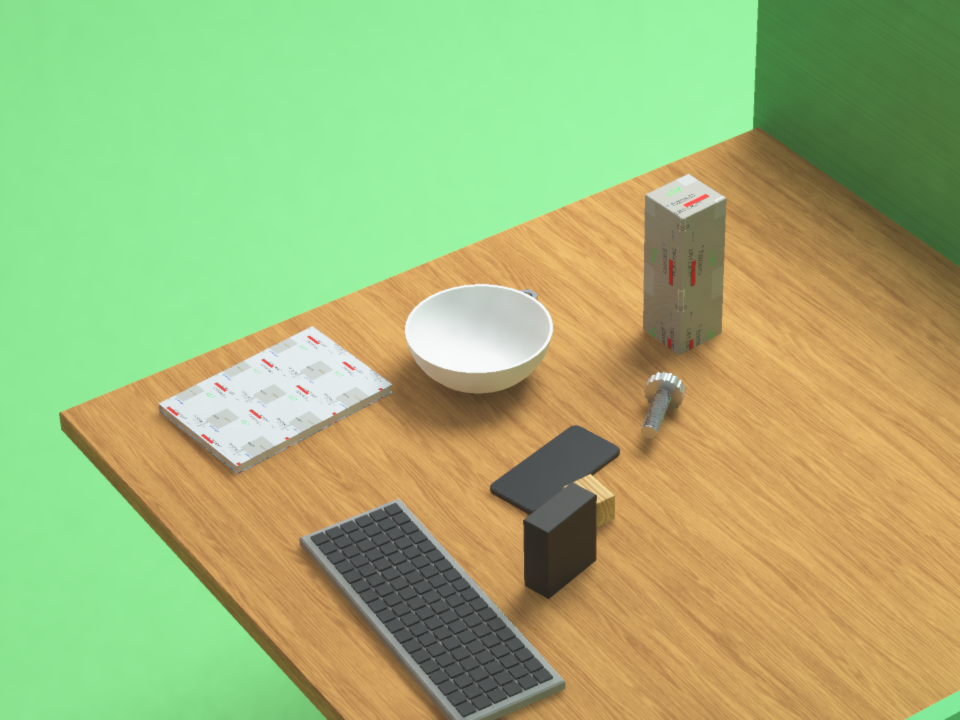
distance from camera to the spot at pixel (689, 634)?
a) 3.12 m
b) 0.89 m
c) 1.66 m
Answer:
a
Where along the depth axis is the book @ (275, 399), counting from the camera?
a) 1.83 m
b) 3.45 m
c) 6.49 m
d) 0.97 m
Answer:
b
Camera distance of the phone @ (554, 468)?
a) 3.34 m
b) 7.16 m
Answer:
a
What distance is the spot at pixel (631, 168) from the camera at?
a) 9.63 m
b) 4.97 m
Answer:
b
